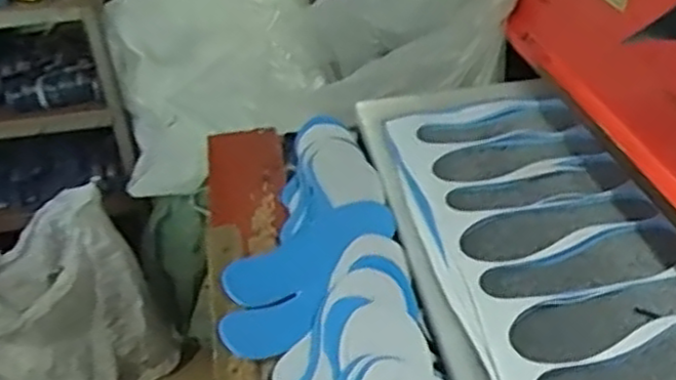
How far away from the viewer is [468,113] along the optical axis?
3.610ft

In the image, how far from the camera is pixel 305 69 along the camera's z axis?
1.475m

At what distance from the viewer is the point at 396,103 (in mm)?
1177

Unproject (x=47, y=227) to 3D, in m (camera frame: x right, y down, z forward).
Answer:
(-0.631, 0.084, 1.637)

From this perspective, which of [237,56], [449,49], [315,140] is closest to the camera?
[315,140]

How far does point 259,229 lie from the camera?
951 mm

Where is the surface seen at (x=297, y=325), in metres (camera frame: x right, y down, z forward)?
(-0.043, 0.146, 0.782)

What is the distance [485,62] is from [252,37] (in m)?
0.567

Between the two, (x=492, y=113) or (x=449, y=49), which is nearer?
(x=492, y=113)

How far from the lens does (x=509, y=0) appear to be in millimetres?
1176

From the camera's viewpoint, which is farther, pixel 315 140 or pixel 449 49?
pixel 449 49

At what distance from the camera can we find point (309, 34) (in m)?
1.456

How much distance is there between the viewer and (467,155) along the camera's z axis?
1020 millimetres

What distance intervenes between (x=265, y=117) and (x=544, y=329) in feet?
2.780

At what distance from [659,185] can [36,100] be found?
1324 millimetres

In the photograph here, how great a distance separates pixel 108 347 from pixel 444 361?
50.48 inches

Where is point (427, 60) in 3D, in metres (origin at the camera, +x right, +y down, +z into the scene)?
(0.153, -0.220, 1.243)

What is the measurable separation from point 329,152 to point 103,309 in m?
0.905

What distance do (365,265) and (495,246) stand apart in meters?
0.156

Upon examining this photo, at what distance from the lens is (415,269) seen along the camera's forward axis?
0.850m

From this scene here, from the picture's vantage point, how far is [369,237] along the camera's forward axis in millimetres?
905

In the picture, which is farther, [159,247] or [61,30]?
[159,247]

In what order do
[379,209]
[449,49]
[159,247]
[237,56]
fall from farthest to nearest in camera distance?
[159,247] → [237,56] → [449,49] → [379,209]
